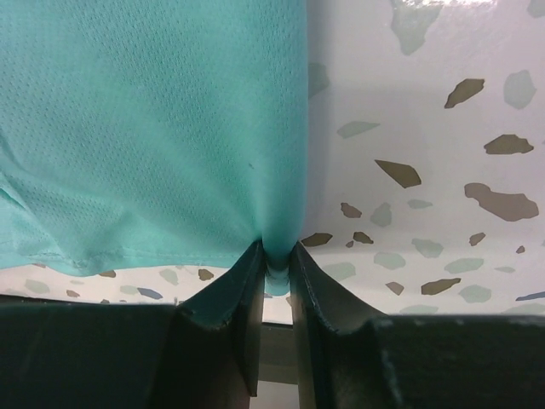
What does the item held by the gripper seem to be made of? Soft woven fabric
Say the depth of point (421, 72). Measure in centimetres. Leave out the unit. 8.6
Next: depth of point (358, 248) minus depth of point (312, 98). Measure in centimetres. Leave out the unit. 5.1
Estimate depth: point (332, 144). Measure in centimetres. Leave out the unit. 10.6
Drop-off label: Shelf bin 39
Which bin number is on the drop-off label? Bin 39
Quick one: point (219, 331) or point (71, 95), which is farther out from the camera? point (71, 95)
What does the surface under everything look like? Glossy white with terrazzo-style speckles
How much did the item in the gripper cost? Can't tell from the photo
